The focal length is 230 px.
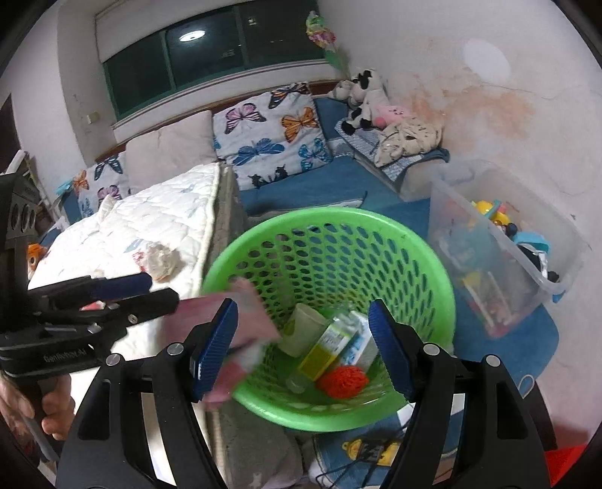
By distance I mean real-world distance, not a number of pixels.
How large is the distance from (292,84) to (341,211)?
42.78 inches

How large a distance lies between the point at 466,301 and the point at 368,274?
0.345m

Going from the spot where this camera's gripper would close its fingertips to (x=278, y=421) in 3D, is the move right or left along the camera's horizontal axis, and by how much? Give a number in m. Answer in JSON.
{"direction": "left", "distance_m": 0.020}

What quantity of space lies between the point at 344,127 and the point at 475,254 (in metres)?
0.999

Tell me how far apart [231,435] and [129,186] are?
142.9 centimetres

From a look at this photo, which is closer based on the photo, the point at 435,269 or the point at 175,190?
the point at 435,269

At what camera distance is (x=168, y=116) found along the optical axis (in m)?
1.535

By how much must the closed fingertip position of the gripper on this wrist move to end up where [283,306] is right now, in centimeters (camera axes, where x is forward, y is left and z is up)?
(25.9, 3.4, -7.4)

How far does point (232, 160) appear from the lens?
1095 mm

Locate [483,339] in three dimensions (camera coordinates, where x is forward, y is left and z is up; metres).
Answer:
(0.384, -0.422, -0.227)

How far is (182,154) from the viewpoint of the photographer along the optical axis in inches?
40.79

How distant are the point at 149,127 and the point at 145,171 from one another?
2.959 feet

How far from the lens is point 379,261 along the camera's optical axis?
325mm

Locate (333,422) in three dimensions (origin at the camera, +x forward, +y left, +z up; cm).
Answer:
(13.6, -2.3, -13.6)

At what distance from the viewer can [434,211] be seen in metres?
0.541

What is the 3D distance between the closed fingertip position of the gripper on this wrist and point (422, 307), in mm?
186

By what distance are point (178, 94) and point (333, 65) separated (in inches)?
51.79

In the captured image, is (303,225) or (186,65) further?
(186,65)

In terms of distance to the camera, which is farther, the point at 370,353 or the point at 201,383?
the point at 370,353

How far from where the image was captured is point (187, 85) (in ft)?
4.955

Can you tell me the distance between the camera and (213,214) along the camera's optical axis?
0.379 metres

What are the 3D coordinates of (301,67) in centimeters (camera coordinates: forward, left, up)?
(154.2, 0.7, 147.1)

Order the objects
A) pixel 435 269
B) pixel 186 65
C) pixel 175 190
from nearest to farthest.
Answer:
pixel 435 269 → pixel 175 190 → pixel 186 65

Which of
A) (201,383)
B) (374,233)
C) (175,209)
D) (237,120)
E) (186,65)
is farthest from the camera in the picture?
(186,65)

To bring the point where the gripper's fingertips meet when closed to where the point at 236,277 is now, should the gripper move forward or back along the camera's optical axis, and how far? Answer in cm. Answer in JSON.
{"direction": "forward", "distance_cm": 14.5}

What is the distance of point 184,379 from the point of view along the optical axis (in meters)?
0.064

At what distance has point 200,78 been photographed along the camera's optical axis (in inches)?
59.07
